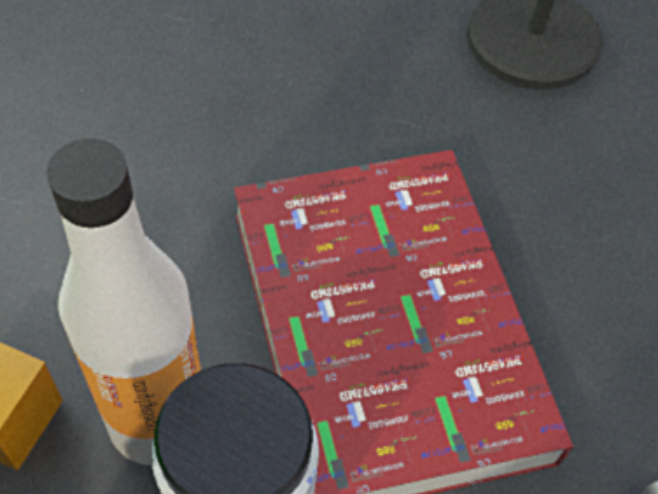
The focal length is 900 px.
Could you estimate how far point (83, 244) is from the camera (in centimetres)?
35.7

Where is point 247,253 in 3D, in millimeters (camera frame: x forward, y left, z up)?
(600, 54, -4)

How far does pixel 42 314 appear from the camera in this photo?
567 mm

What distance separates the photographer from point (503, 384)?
0.522 m

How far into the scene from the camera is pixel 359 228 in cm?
58.0

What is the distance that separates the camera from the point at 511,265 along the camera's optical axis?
0.606m

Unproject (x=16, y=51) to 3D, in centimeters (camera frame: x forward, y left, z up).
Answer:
(69.6, 23.8, 14.8)

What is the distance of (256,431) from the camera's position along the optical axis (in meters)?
0.379

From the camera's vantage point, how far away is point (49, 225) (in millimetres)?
606

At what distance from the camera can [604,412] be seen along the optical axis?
54.8 cm

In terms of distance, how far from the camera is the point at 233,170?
64.0cm
